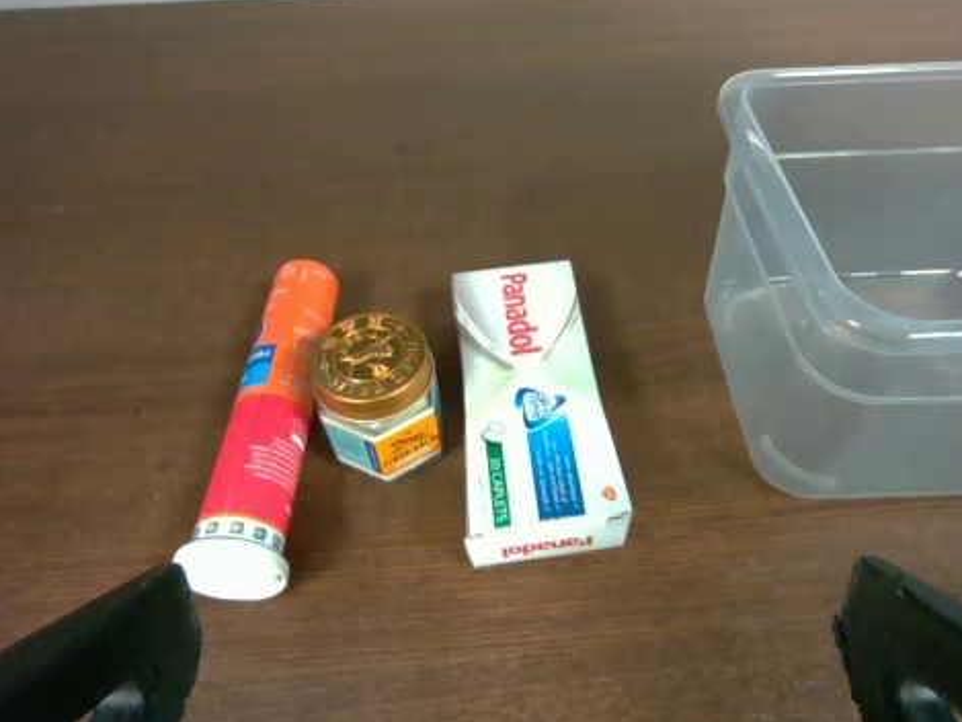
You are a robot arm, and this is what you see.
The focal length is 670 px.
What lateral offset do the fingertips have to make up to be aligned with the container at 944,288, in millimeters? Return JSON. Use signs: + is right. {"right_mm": 196}
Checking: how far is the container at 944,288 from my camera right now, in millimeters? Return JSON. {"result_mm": 309}
